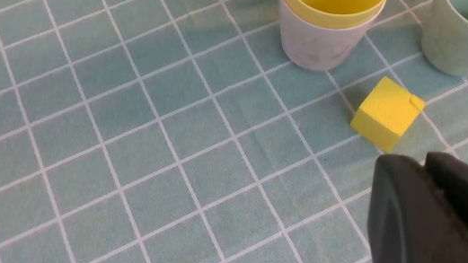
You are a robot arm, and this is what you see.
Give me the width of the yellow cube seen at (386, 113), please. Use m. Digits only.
0.035

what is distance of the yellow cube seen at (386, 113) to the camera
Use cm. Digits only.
39.5

